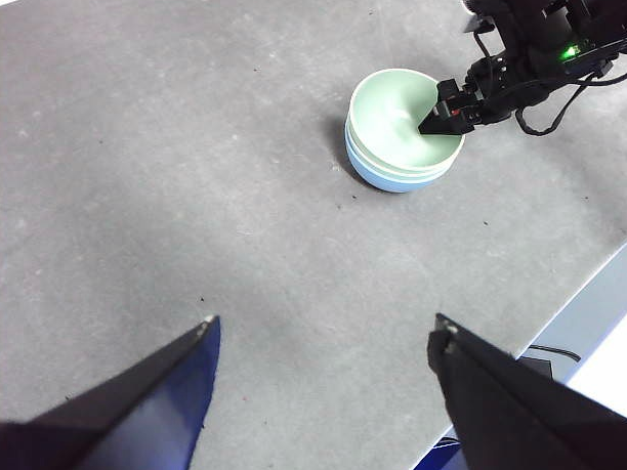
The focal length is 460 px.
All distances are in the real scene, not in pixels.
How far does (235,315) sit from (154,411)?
397 mm

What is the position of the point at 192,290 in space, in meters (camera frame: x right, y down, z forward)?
(-0.127, 0.058, 0.491)

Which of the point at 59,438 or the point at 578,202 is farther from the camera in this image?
the point at 578,202

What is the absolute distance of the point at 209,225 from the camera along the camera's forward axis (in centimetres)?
53.1

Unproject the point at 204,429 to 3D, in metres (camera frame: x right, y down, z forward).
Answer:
(-0.099, 0.178, 0.429)

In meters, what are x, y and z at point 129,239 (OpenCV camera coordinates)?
(-0.200, 0.004, 0.513)

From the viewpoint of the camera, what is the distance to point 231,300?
490mm

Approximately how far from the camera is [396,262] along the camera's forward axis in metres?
0.533

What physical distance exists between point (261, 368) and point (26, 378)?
0.214m

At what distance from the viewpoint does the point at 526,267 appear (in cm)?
55.2

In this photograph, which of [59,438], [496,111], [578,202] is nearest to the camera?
[59,438]

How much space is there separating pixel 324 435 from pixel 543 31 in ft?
1.338

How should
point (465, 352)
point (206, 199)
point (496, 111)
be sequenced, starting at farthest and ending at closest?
1. point (206, 199)
2. point (496, 111)
3. point (465, 352)

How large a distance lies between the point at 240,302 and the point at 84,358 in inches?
6.02

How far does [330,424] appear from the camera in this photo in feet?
1.450

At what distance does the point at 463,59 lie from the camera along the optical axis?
72.2 cm

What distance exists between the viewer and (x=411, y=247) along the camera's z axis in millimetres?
546

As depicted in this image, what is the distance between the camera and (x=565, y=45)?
1.281ft

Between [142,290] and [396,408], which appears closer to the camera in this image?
[396,408]

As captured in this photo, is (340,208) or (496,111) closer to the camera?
(496,111)

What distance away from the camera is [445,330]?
0.384 feet

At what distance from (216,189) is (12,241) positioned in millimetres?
216

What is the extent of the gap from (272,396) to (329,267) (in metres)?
0.150
